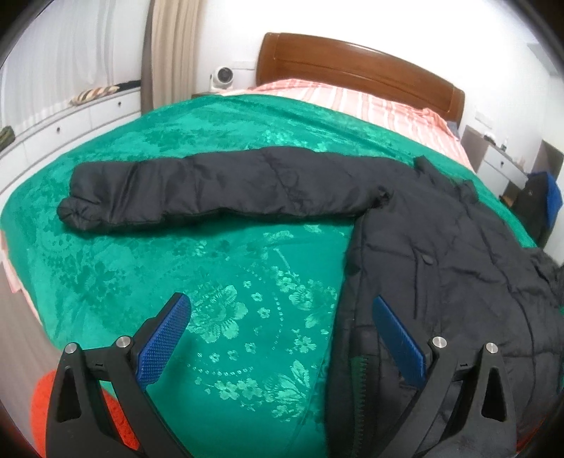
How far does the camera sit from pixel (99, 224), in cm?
About 19 centimetres.
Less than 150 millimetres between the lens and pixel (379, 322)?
Yes.
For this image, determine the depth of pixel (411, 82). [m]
About 1.22 metres.
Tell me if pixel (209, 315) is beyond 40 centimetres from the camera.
No.
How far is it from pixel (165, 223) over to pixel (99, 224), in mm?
About 86 millimetres.
